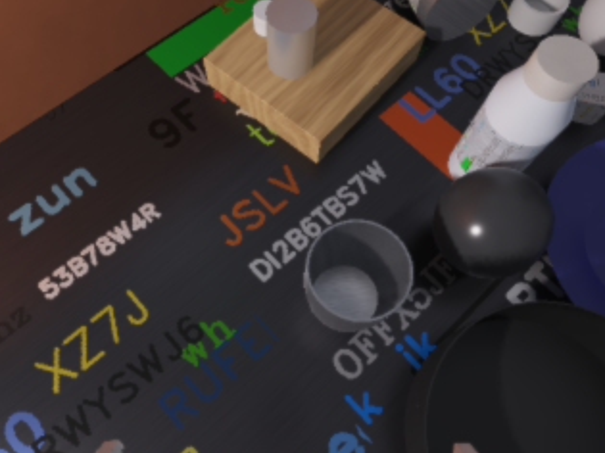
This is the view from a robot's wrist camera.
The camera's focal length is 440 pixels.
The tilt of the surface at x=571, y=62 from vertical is 90 deg.
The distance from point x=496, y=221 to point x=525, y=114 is 0.059 meters.
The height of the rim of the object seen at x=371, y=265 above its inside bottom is 0.054 meters.
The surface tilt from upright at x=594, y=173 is 69 deg.
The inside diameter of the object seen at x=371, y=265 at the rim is 0.051 meters.
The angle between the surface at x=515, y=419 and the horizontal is 0 deg.
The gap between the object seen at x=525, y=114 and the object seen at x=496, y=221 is 0.005 meters.
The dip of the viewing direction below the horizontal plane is 66 deg.
